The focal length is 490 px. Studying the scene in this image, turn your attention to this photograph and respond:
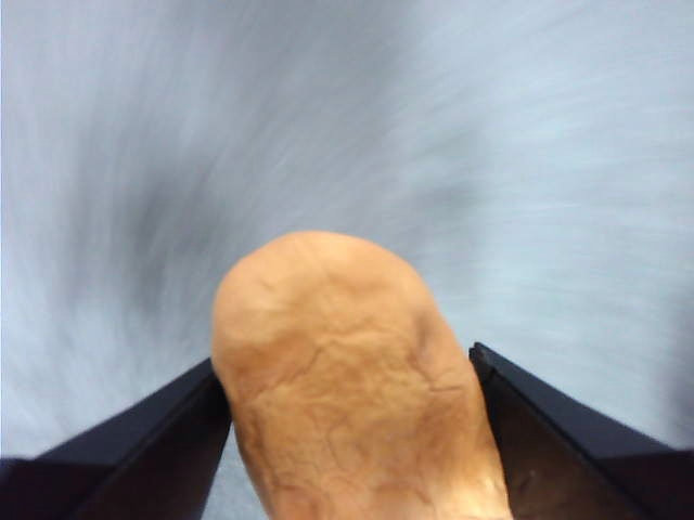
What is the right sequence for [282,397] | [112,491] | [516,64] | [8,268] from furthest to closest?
[516,64], [8,268], [282,397], [112,491]

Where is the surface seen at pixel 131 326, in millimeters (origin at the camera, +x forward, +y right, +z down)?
(188, -85, 25)

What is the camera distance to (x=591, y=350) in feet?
0.776

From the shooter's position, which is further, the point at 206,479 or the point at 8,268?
the point at 8,268

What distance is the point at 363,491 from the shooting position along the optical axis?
9.1 cm

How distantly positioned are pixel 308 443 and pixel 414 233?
137mm

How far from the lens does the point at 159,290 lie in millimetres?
191

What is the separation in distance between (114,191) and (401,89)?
124 millimetres

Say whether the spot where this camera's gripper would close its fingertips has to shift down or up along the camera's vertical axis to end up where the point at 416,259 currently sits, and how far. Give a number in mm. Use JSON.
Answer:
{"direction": "up", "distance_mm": 28}

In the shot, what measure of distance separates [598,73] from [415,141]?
10.0 centimetres

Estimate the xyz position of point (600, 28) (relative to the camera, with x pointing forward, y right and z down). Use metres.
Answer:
(0.237, 0.117, -0.111)

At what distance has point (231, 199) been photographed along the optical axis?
0.650 feet

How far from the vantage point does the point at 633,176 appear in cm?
24.3

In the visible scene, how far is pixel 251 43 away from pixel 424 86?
0.075m

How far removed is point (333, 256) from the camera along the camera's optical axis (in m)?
0.105

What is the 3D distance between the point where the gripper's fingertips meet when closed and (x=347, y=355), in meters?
0.037

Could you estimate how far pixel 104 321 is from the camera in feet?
0.611

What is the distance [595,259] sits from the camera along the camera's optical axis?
0.238 metres

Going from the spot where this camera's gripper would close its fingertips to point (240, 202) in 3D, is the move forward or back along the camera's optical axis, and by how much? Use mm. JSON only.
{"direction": "forward", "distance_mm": 66}

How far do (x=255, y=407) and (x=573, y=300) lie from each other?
18.5cm

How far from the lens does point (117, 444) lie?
8.2 cm

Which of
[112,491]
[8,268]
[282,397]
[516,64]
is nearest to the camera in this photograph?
[112,491]

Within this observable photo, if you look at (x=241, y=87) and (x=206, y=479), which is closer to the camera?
(x=206, y=479)

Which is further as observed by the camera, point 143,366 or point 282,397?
point 143,366

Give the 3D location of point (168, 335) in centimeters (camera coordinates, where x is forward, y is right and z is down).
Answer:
(19.2, -7.2, 2.9)

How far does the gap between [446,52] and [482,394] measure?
0.161 meters

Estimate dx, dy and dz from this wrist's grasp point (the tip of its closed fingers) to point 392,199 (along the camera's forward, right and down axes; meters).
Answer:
(0.082, 0.016, -0.054)
